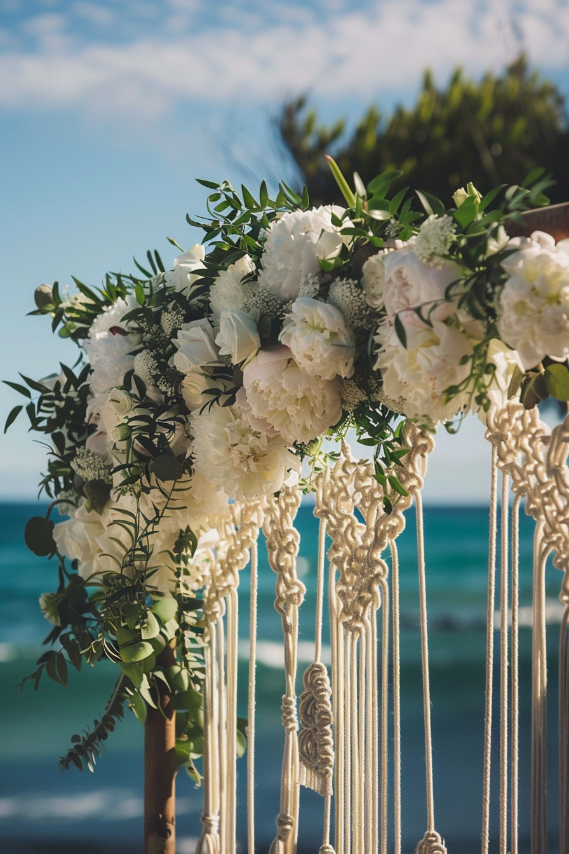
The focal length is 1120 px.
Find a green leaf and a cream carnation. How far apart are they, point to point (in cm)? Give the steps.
Green leaf: at (340, 182), depth ≈ 108.7 cm
Cream carnation: at (240, 454), depth ≈ 117.7 cm
Offset in the image plane ≈ 28.3 cm
Depth offset = 117.7 - 108.7 = 9.0 cm
Distance = √(offset in the image plane² + depth offset²) = √(28.3² + 9.0²) = 29.7 cm
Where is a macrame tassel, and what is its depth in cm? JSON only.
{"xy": [317, 704], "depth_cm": 134.0}
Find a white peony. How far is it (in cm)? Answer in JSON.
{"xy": [424, 368], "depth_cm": 97.5}
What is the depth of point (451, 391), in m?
0.98
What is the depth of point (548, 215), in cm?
103.2
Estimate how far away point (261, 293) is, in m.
1.14
